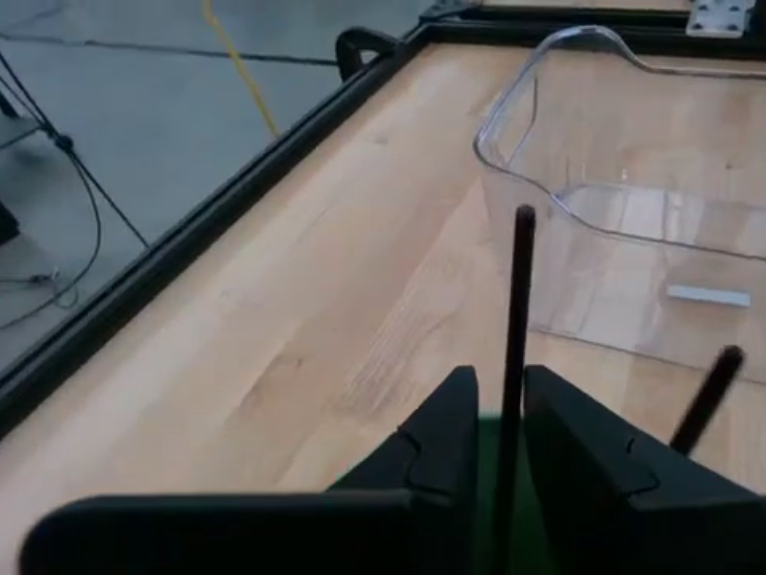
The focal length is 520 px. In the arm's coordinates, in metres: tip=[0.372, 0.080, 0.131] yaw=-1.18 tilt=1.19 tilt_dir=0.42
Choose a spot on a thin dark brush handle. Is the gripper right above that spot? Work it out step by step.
Thin dark brush handle: at (710, 393)
Where the gripper would land: below the picture
Gap right in the picture ≈ 0.107 m
Gap up in the picture ≈ 0.083 m
Picture right, in the arm's axes = (cos(yaw), sin(yaw)) = (cos(-1.18), sin(-1.18)) = (0.381, -0.925)
Picture up, in the arm's axes = (-sin(yaw), cos(yaw)) = (0.925, 0.381)
Move = gap right · picture right + gap up · picture up = 0.107 · (0.381, -0.925) + 0.083 · (0.925, 0.381) = (0.118, -0.067) m
Target = tip + move = (0.372, 0.080) + (0.118, -0.067) = (0.490, 0.013) m
Length of the move = √(0.118² + (-0.067)²) = 0.136 m
Lined up (within 0.02 m)? 0.136 ≥ 0.02, so no
